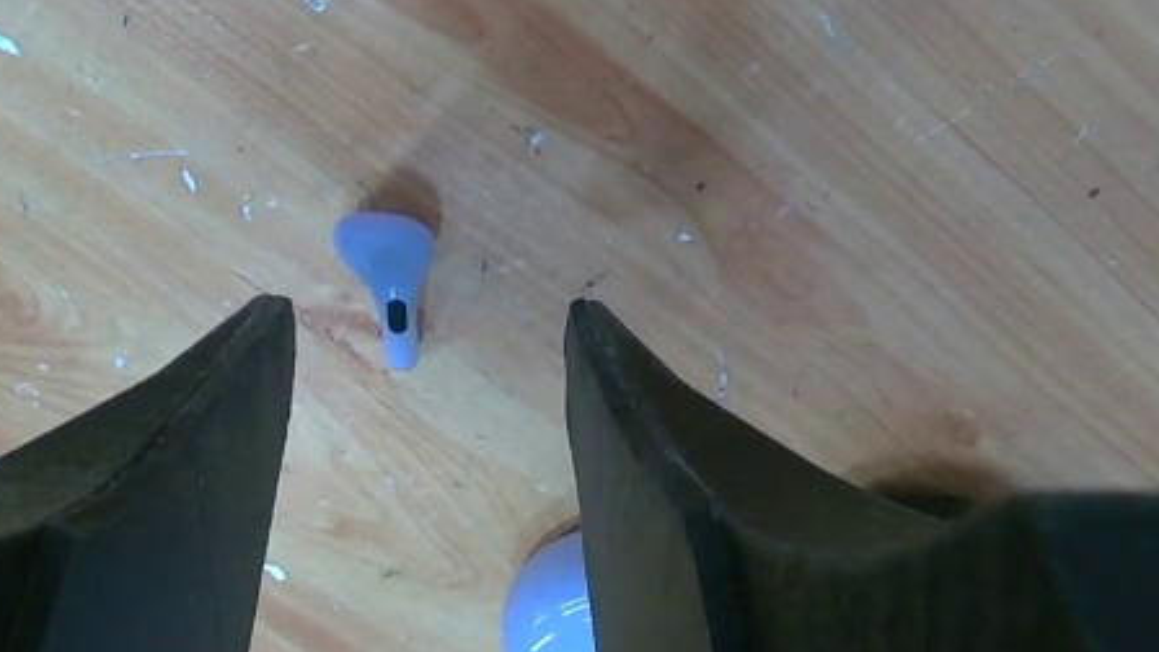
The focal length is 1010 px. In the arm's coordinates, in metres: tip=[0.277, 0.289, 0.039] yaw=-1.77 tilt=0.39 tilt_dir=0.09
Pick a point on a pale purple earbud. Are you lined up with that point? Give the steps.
Pale purple earbud: pixel (384, 247)
Spot straight below the gripper: (447, 251)
Offset right in the picture ≈ -0.009 m
Offset up in the picture ≈ 0.003 m
Picture right, in the arm's axes = (cos(yaw), sin(yaw)) = (cos(-1.77), sin(-1.77)) = (-0.198, -0.980)
Picture up, in the arm's axes = (-sin(yaw), cos(yaw)) = (0.980, -0.198)
Move = offset right * picture right + offset up * picture up = -0.009 * (-0.198, -0.980) + 0.003 * (0.980, -0.198) = (0.005, 0.008) m
Goal = tip + move = (0.277, 0.289) + (0.005, 0.008) = (0.282, 0.297) m
Distance to move = sqrt(0.005^2 + 0.008^2) = 0.009 m
Lined up (within 0.02 m)? 0.009 < 0.02, so yes
